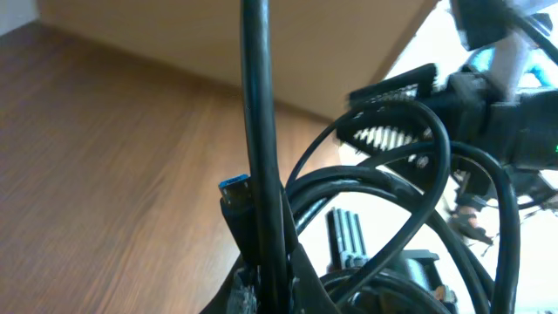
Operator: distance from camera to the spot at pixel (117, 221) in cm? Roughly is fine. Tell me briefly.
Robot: It's 41 cm away.
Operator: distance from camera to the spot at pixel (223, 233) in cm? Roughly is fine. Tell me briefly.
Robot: It's 46 cm away.
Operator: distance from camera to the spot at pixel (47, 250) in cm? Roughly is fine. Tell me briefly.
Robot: It's 35 cm away.
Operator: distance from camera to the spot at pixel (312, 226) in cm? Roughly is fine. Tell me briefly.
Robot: It's 54 cm away.
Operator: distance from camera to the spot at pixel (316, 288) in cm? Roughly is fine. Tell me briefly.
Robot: It's 6 cm away.
